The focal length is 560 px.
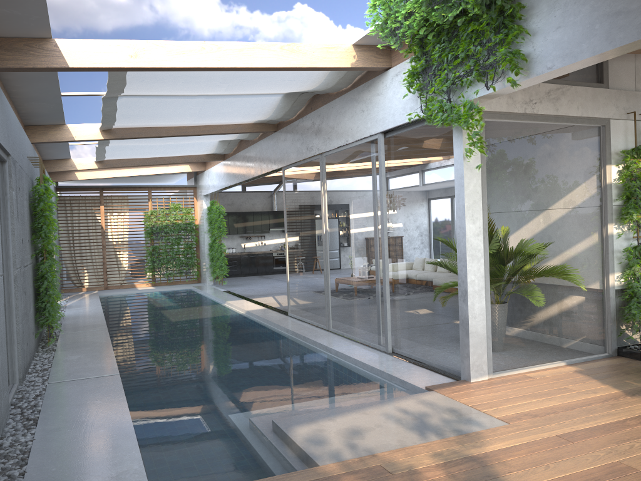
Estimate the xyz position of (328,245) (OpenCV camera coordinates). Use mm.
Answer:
(128, 81, 8429)

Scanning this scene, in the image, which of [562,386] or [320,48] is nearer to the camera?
[562,386]

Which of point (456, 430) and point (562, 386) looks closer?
point (456, 430)

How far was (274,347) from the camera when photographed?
25.7ft

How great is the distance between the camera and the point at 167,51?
5.53 metres

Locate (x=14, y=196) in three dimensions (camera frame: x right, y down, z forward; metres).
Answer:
(-3.37, -0.49, 6.12)

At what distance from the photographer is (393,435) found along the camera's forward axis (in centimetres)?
413

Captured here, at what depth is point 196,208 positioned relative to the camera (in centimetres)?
1781

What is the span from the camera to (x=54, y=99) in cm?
734

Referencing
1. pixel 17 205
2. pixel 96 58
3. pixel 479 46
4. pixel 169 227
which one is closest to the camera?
pixel 479 46

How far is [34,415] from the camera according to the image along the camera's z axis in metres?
4.93

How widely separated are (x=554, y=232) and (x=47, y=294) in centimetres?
673

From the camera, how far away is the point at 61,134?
353 inches

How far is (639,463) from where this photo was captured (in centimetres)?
348

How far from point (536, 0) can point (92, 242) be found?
15.0 metres

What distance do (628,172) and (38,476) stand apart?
20.4 feet

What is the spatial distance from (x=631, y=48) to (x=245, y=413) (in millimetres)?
4207

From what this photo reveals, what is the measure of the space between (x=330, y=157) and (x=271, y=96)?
4.44 ft

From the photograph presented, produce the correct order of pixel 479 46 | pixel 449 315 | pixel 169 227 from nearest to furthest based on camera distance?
pixel 479 46 → pixel 449 315 → pixel 169 227

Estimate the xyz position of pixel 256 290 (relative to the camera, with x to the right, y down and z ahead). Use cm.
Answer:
(-173, 134, 1494)

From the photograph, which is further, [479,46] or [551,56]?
[479,46]

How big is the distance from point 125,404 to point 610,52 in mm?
4950

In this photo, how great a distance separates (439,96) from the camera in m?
5.67
